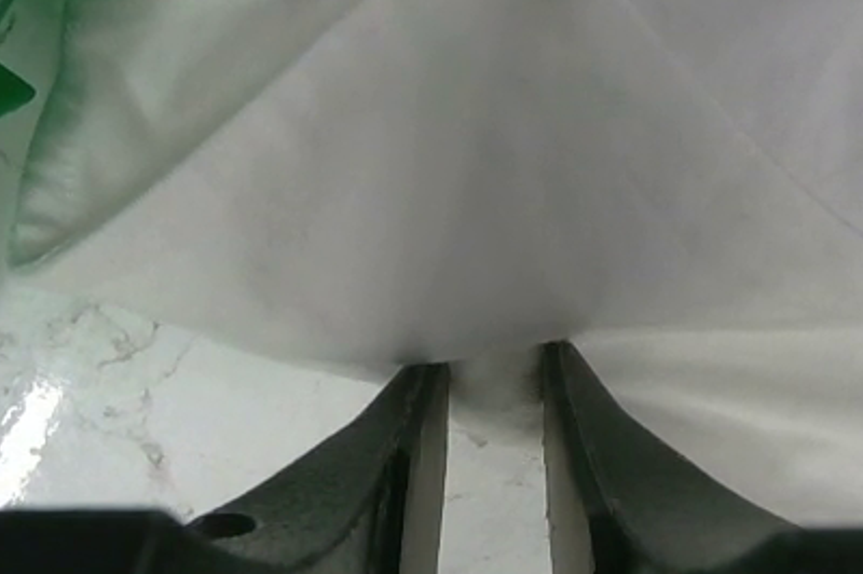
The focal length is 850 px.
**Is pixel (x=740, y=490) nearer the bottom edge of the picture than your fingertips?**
yes

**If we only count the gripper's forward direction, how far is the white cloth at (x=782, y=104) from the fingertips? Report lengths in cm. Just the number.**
2.4

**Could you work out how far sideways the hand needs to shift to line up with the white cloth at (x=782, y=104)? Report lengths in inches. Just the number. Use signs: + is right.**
1.8

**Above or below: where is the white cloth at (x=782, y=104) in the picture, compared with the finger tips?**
above

